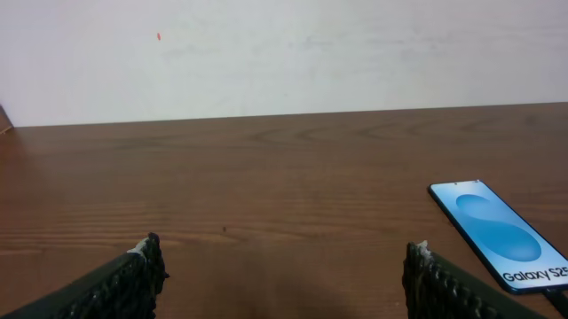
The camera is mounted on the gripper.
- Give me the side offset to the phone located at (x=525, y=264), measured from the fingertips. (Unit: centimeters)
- right 22.9cm
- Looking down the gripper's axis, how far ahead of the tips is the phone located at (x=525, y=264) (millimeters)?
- 130mm
